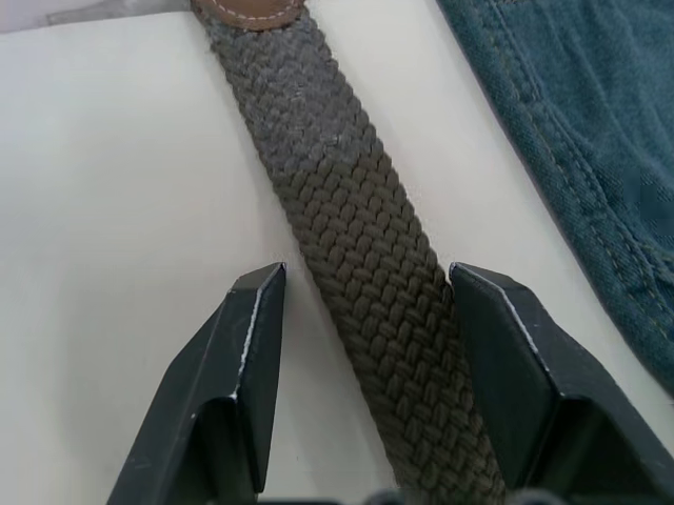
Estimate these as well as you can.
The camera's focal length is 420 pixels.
Question: distance the point at (x=184, y=354) and the point at (x=429, y=144)
A) 9 centimeters
B) 17 centimeters
Answer: A)

Question: Quick one: the point at (x=429, y=144) nearer the lens than the point at (x=656, y=31)?
A) No
B) Yes
Answer: B)

Question: How far away from the viewer does the point at (x=490, y=451) sit?
A) 8 centimeters
B) 6 centimeters
Answer: A)

Question: distance the point at (x=490, y=451) and the point at (x=656, y=31)
A) 32 centimeters
B) 17 centimeters
Answer: B)

Question: is the point at (x=184, y=354) more distant from the lens than the point at (x=599, y=57)
A) No
B) Yes
Answer: A)

Question: Of the two, the point at (x=447, y=192) and the point at (x=355, y=368), which is closest to the camera?
A) the point at (x=355, y=368)
B) the point at (x=447, y=192)
Answer: A)

